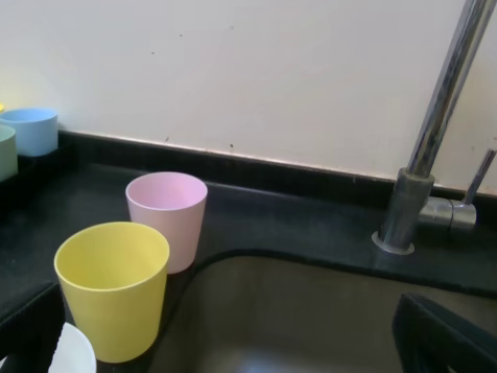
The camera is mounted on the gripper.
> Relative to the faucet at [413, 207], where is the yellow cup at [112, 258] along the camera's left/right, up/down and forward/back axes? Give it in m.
0.296 m left; 0.035 m down; 0.103 m back
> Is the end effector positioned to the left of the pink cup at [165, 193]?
nope
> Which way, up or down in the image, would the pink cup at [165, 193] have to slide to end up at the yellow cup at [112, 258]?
down
